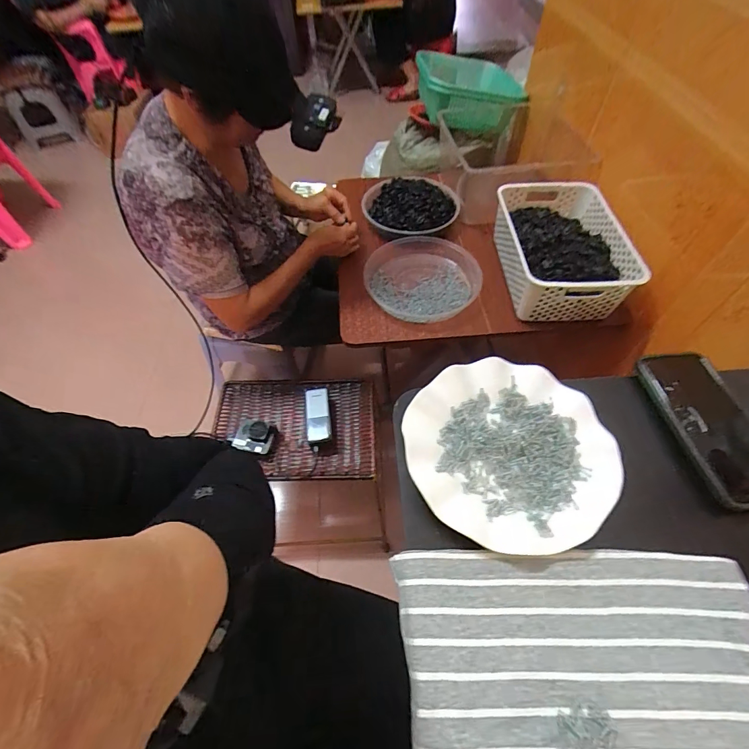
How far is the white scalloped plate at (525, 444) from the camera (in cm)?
35.1
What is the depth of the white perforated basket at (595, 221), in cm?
75.5
